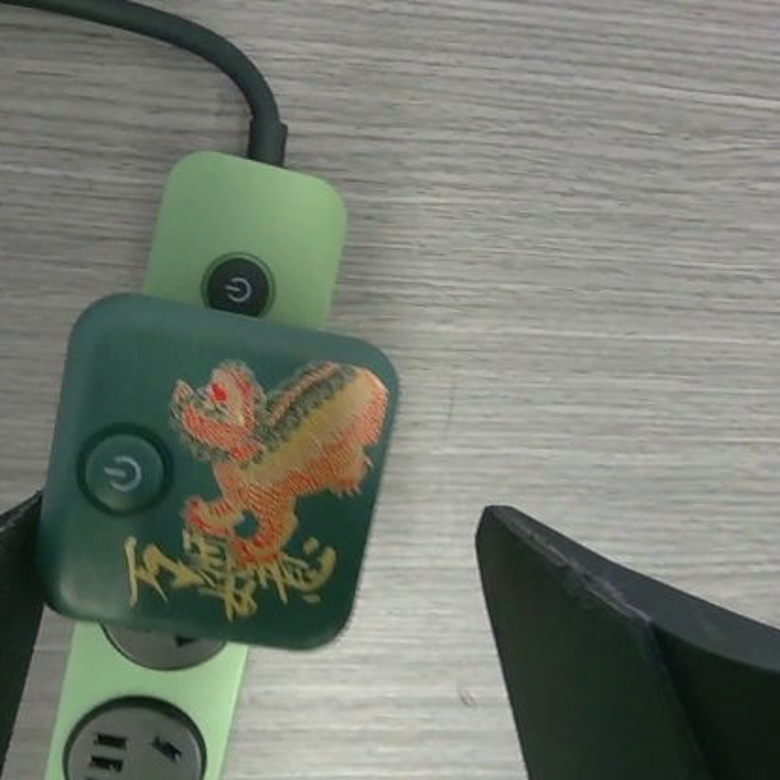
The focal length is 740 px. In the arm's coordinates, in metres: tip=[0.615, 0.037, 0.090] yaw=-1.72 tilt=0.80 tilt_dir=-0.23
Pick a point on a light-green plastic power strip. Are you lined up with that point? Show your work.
Light-green plastic power strip: pixel (250, 213)
Going straight down, the gripper lands at: (272, 513)
Error right in the picture ≈ -0.004 m
Error up in the picture ≈ 0.065 m
Picture right, in the arm's axes = (cos(yaw), sin(yaw)) = (cos(-1.72), sin(-1.72)) = (-0.149, -0.989)
Picture up, in the arm's axes = (-sin(yaw), cos(yaw)) = (0.989, -0.149)
Move = error right * picture right + error up * picture up = -0.004 * (-0.149, -0.989) + 0.065 * (0.989, -0.149) = (0.065, -0.006) m
Goal = tip + move = (0.615, 0.037) + (0.065, -0.006) = (0.680, 0.031) m
Distance to move = sqrt(0.065^2 + (-0.006)^2) = 0.065 m
Lined up (within 0.02 m)? 0.065 >= 0.02, so no
